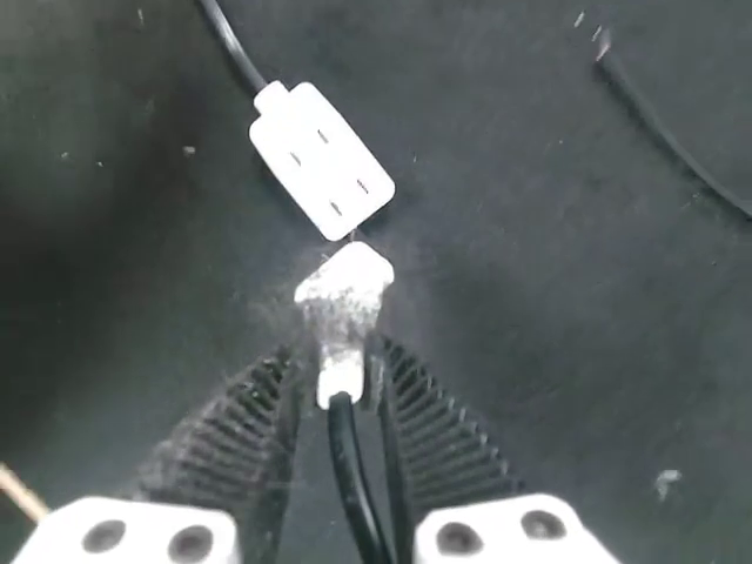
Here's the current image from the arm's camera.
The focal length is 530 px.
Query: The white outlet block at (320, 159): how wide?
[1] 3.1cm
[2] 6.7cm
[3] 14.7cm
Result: [1]
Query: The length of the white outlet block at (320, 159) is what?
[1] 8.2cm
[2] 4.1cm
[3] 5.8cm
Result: [3]
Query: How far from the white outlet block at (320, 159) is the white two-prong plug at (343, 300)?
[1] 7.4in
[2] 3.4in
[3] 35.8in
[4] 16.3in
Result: [2]
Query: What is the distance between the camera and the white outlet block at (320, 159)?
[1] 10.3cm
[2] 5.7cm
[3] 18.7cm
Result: [3]
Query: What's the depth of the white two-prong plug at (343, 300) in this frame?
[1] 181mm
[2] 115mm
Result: [2]
